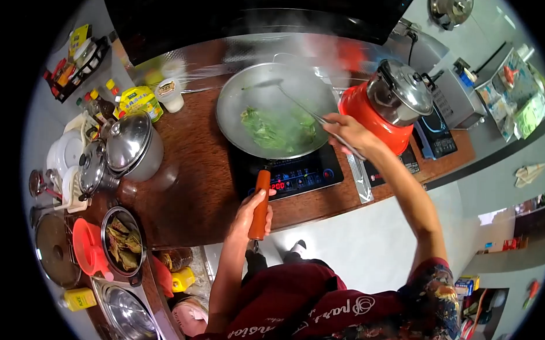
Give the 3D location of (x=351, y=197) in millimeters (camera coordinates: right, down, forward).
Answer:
(264, 91, 553)

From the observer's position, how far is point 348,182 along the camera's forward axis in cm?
57.0

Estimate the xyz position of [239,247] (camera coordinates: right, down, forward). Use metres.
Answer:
(-0.069, 0.151, 0.324)

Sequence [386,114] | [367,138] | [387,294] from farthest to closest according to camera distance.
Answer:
[386,114], [367,138], [387,294]

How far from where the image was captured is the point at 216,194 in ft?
1.72

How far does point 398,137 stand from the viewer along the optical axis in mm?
595

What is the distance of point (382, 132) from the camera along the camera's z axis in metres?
0.59

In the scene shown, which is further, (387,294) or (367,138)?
(367,138)

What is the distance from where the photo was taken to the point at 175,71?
1.789 ft

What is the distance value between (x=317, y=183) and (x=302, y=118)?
20.8 centimetres

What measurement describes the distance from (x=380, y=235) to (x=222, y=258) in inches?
58.54

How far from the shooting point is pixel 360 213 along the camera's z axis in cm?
137.5

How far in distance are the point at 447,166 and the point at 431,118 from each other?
1.071 feet

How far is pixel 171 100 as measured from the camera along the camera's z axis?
0.54m

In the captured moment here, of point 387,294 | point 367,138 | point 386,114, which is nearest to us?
point 387,294

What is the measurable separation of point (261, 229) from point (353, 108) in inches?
22.50

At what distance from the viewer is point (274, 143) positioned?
0.53 metres

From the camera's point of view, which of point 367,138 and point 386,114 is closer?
point 367,138

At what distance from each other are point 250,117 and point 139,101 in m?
0.45

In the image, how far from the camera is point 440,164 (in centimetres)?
67.5

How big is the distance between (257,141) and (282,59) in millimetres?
427

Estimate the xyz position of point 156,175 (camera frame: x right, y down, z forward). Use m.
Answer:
(-0.412, 0.017, 0.535)
